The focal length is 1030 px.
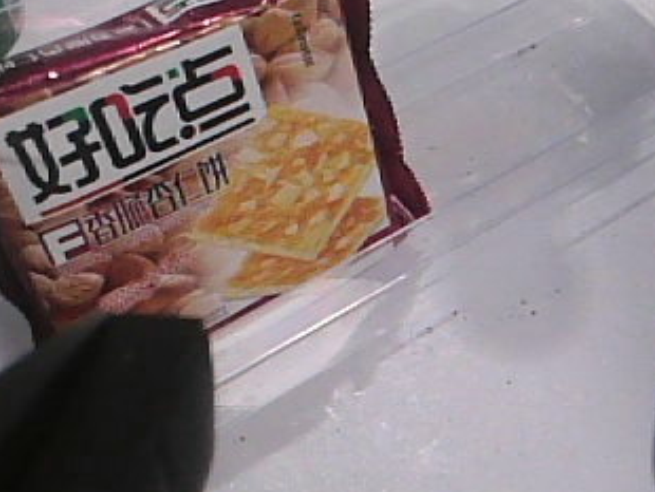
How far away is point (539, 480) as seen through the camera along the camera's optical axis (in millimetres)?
360

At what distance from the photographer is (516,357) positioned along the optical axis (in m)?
0.387

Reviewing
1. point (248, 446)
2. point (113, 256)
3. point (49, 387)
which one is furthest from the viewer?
point (248, 446)

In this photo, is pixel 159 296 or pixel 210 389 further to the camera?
pixel 159 296

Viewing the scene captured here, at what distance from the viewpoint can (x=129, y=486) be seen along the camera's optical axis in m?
0.089

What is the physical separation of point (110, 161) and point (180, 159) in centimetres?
2.3

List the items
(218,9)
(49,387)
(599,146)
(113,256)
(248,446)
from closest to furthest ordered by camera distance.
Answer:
1. (49,387)
2. (218,9)
3. (113,256)
4. (248,446)
5. (599,146)

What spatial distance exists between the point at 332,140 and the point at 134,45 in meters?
0.081

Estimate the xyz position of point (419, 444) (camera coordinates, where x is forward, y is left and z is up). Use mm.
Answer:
(371, -33, -70)

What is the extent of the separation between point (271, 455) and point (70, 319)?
8.3 centimetres

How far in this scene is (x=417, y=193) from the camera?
0.403 metres

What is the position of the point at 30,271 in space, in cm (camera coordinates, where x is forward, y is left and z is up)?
(33.3, 9.0, -0.7)

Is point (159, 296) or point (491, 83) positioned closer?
point (159, 296)

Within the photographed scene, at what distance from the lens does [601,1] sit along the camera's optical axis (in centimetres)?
49.8

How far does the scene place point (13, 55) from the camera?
310 mm

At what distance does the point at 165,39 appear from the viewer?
310 millimetres

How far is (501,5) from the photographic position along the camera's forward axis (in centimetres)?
50.0

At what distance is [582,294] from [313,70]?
0.143 m

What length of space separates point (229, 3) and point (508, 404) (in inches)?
6.81

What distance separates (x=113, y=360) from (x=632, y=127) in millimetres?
381

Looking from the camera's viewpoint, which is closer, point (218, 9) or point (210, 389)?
point (210, 389)

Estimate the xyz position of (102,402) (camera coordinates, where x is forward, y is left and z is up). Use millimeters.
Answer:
(101, 20, -14)

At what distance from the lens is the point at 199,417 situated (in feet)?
0.371
